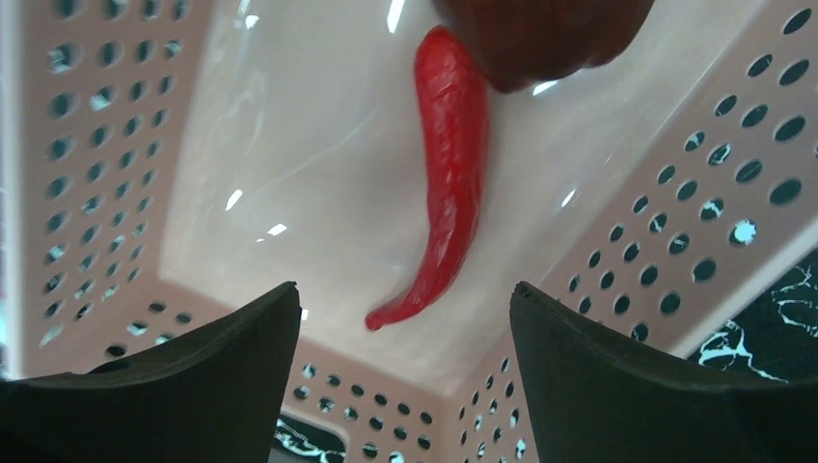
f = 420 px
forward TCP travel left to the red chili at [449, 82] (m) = 0.053
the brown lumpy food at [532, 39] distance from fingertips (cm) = 8.8
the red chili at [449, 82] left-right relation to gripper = right
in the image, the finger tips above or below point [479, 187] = below
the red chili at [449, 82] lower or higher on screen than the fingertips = higher
